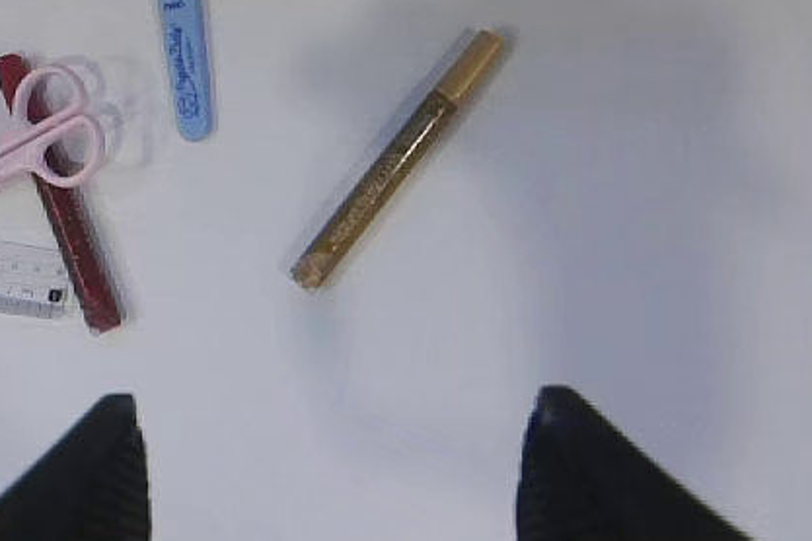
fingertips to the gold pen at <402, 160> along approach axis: 26.6cm
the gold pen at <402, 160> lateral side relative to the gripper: right
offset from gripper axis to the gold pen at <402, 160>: right: 3.5cm, down: 6.7cm
